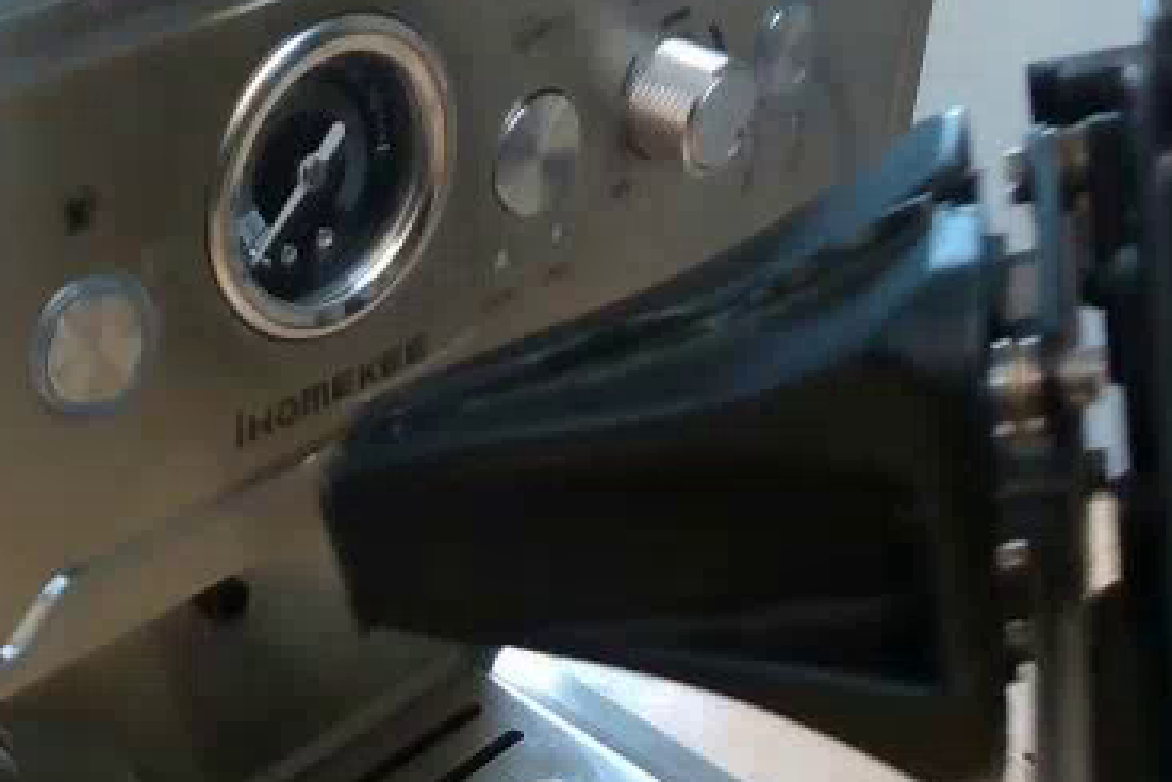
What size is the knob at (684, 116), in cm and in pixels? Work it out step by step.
True size ≈ 1.7 cm
Endpoints: (670, 158), (708, 50)
Apparent size = √((708 − 670)² + (158 − 50)²) = 114 px
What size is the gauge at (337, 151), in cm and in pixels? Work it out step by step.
True size ≈ 4.4 cm
Endpoints: (303, 335), (362, 18)
Apparent size = √((362 − 303)² + (335 − 18)²) = 322 px
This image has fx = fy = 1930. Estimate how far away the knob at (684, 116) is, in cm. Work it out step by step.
Depth = focal length × true size ÷ apparent size = 1930 × 1.7 ÷ 114 = 28.8 cm
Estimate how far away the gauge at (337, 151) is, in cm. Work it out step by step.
Depth = focal length × true size ÷ apparent size = 1930 × 4.4 ÷ 322 = 26.4 cm
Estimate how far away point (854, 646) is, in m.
0.190
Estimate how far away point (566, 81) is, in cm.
29.3
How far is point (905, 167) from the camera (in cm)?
20.7
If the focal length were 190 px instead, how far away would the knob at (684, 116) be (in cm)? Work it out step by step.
Depth = focal length × true size ÷ apparent size = 190 × 1.7 ÷ 114 = 2.8 cm
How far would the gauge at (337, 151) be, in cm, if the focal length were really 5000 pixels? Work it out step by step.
Depth = focal length × true size ÷ apparent size = 5000 × 4.4 ÷ 322 = 68.3 cm
